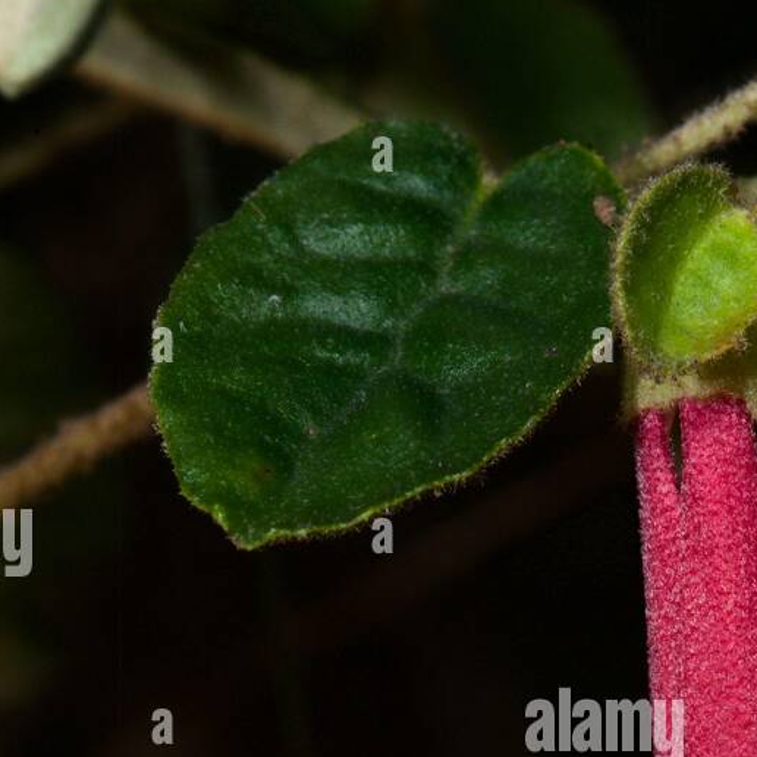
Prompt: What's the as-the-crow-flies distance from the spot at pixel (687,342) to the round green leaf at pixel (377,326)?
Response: 1.1 cm

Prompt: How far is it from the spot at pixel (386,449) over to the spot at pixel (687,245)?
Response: 1.2 cm

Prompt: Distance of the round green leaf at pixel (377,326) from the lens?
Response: 11.5 cm

